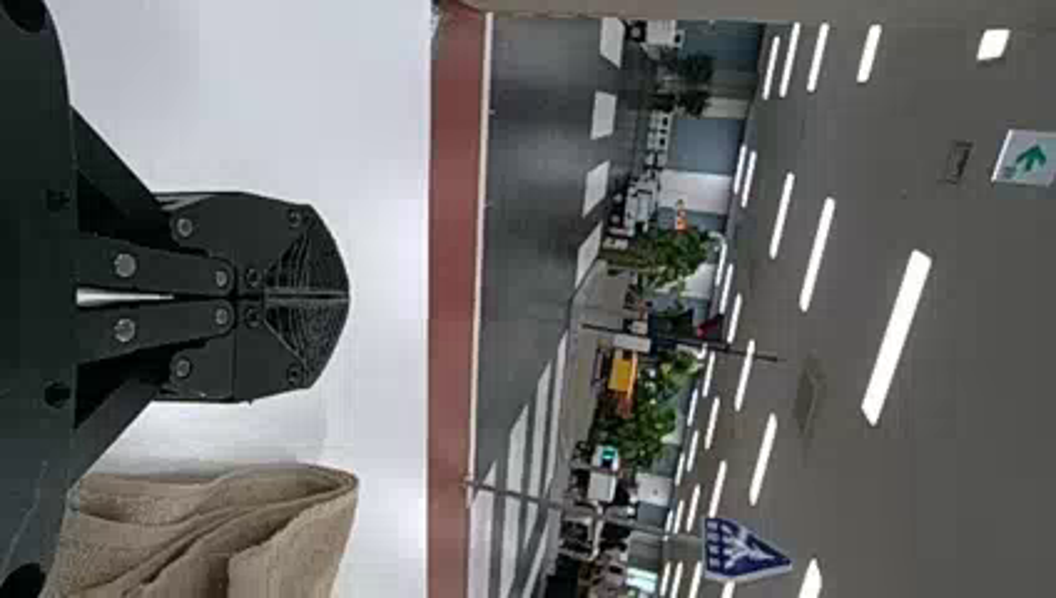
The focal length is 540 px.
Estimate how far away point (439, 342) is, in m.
3.036
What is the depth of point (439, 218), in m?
2.765
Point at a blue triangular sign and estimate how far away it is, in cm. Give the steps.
Pixel: (745, 559)
Edge pixels: (706, 550), (778, 550)
Size in pixels = 778 − 706 = 72 px
Physical size ≈ 43.1 cm
Distance = focal length × physical size ÷ size in pixels = 540 × 43.1 ÷ 72 = 323.2 cm
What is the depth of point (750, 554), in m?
3.086
